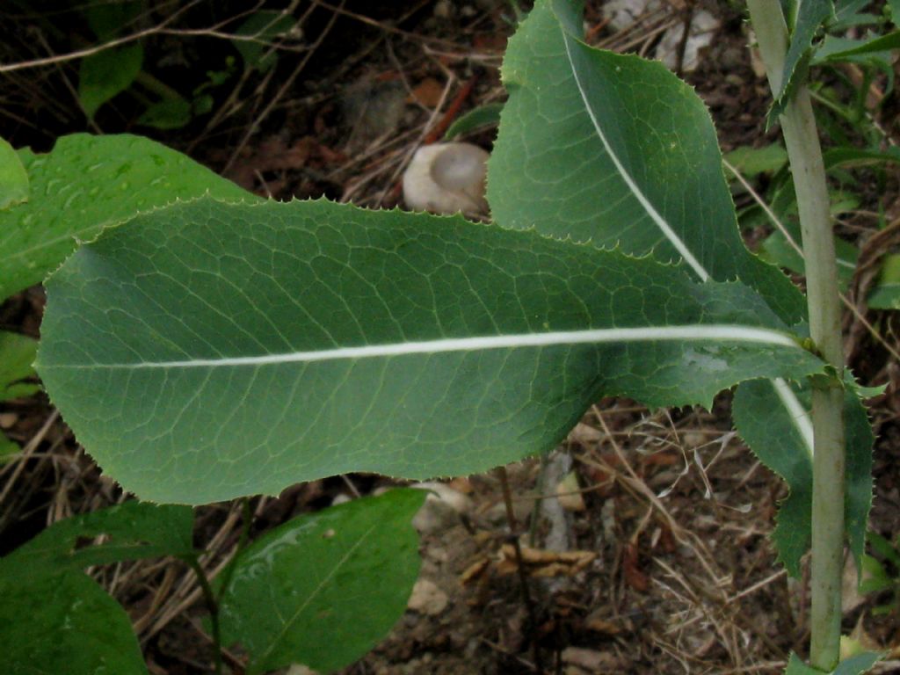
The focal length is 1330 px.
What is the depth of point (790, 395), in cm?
30.1
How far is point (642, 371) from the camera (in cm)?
26.7
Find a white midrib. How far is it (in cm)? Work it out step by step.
Position in the image: (480, 345)
Opposite edges: (59, 367), (787, 335)
Size in pixels = √((787 - 59)² + (367 - 335)²) = 729 px
Actual size ≈ 14.7 cm
Depth = focal length × actual size / size in pixels = 1330 × 14.7 / 729 = 26.8 cm
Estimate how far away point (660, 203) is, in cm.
30.1
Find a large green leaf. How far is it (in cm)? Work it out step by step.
Position in the image: (366, 344)
Opposite edges: (42, 355), (793, 339)
Size in pixels = √((793 - 42)² + (355 - 339)²) = 751 px
Actual size ≈ 14.9 cm
Depth = focal length × actual size / size in pixels = 1330 × 14.9 / 751 = 26.4 cm
